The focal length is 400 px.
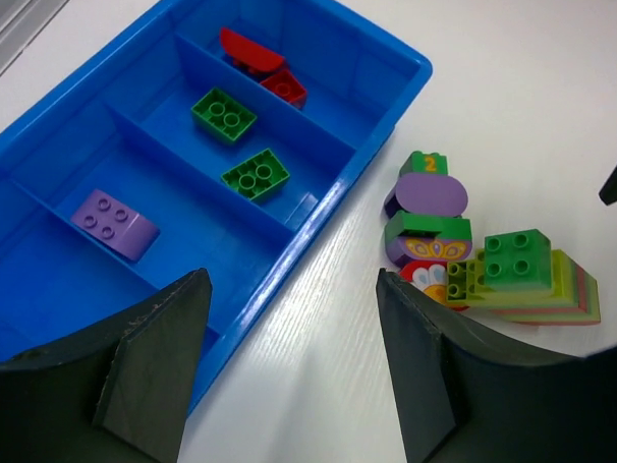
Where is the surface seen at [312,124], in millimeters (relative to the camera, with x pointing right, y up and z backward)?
(3, 83, -310)

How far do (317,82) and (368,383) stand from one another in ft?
0.90

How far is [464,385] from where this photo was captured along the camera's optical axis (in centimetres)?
7.0

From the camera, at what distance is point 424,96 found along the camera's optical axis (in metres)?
0.40

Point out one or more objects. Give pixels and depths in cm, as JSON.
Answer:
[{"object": "purple brick", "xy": [115, 223], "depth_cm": 29.9}]

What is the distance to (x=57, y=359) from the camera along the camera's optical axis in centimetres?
7.0

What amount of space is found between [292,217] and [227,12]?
0.20 metres

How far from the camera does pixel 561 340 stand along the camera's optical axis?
0.33m

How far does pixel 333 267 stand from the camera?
1.088 feet

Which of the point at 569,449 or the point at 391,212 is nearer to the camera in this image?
the point at 569,449

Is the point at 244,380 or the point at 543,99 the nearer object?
the point at 244,380

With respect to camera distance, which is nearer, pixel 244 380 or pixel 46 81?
pixel 244 380

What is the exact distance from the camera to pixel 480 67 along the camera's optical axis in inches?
16.68

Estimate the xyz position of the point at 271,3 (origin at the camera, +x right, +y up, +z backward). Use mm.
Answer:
(-32, 198, -344)

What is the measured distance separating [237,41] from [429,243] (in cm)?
24.0

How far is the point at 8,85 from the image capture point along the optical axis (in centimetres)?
35.5

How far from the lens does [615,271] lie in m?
0.36

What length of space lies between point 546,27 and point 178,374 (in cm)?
53.9
